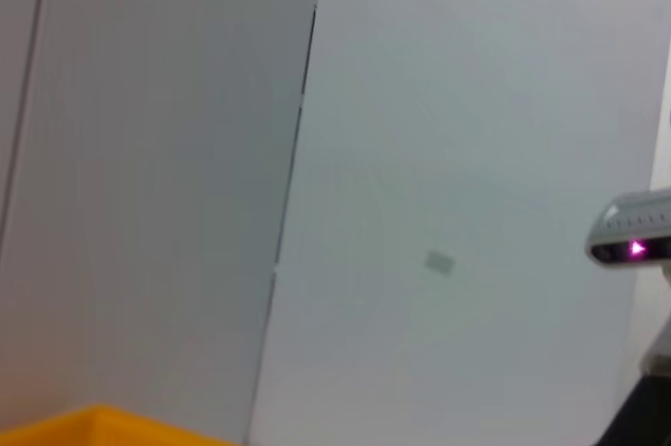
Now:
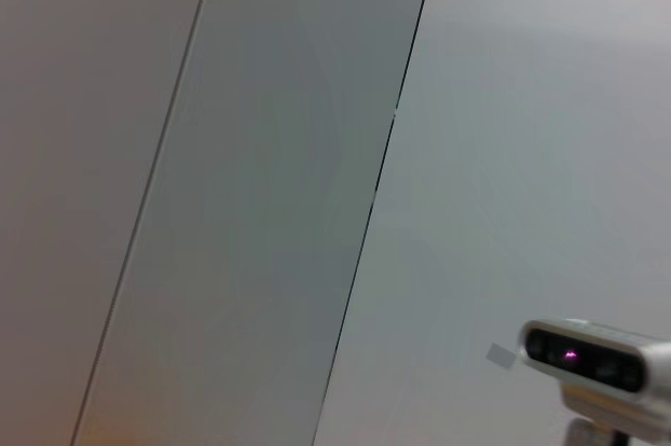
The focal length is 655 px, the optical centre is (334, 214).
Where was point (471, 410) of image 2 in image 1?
[414, 320]
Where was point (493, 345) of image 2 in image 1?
[428, 253]
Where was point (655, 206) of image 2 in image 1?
[583, 94]
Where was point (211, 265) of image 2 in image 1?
[115, 204]
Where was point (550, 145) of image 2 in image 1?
[475, 41]
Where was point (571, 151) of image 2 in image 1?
[496, 44]
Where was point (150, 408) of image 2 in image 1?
[66, 361]
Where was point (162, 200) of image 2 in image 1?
[40, 139]
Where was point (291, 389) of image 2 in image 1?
[230, 320]
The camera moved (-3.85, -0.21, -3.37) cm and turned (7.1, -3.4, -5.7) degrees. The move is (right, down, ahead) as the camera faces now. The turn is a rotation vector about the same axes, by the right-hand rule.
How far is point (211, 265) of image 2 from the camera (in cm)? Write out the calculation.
Match in image 1: (115, 204)
Lens distortion: small
Without the rotation = (115, 204) rotated by (-7.1, 3.4, 5.7) degrees = (155, 265)
Disparity in x = 155 − 211 = -56 px
Pixels from centre = 155 − 334 = -179 px
Depth = (focal length × move right − pixels from centre × move ahead) ÷ disparity = (655 × (-3.85) − (-179) × (-3.37)) ÷ (-56) = (-2521.75 − 603.23) ÷ (-56) = -3124.98 ÷ (-56) = 55.8 cm
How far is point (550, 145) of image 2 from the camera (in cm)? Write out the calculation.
Match in image 1: (475, 41)
Lens distortion: small
Without the rotation = (475, 41) rotated by (-7.1, 3.4, 5.7) degrees = (525, 140)
Disparity in x = 525 − 550 = -25 px
Pixels from centre = 525 − 334 = 191 px
Depth = (focal length × move right − pixels from centre × move ahead) ÷ disparity = (655 × (-3.85) − 191 × (-3.37)) ÷ (-25) = (-2521.75 − (-643.67)) ÷ (-25) = -1878.08 ÷ (-25) = 75.1 cm
